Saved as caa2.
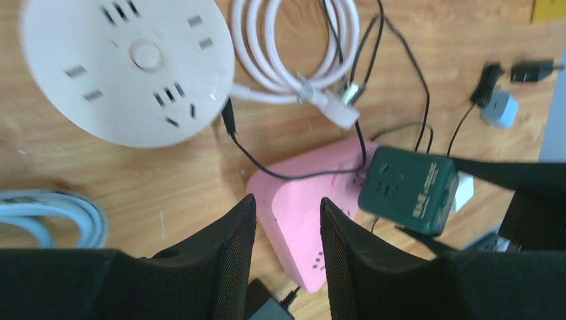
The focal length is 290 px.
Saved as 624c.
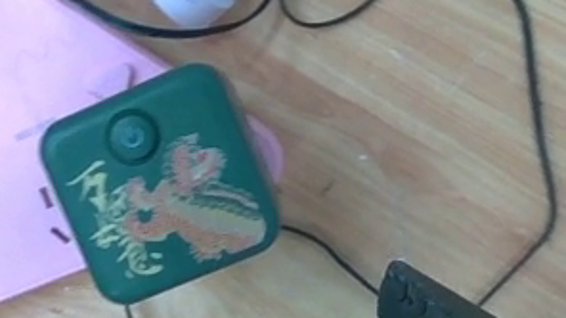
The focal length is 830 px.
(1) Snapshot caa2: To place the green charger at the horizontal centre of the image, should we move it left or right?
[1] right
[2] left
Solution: [2]
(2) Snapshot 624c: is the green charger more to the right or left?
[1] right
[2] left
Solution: [2]
